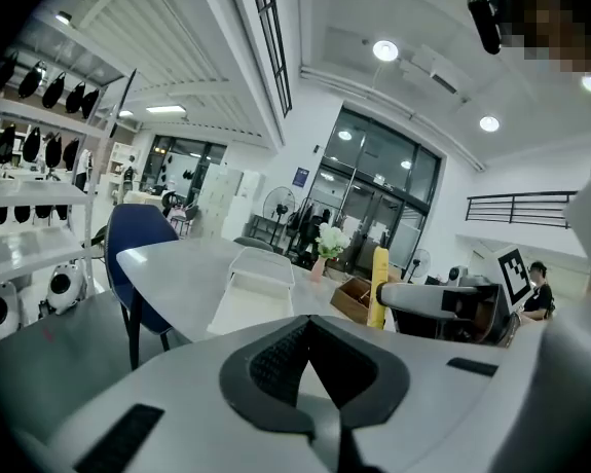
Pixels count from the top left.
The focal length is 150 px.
Let me know whether the white box at <250, 288> is farther from the camera than 0.8 metres.
A. Yes
B. No
B. No
Next, the distance between the knife at <379, 286> and the white box at <250, 288>.
A. 1.50 metres
B. 2.92 metres
C. 0.40 metres
D. 0.77 metres
C. 0.40 metres
Depth estimate for the knife at <379, 286>, please.
A. 0.07 metres
B. 0.15 metres
B. 0.15 metres
In this picture, how far from the camera is the surface at <362, 177>?
A. 7.35 metres
B. 3.74 metres
C. 1.90 metres
D. 0.97 metres
B. 3.74 metres
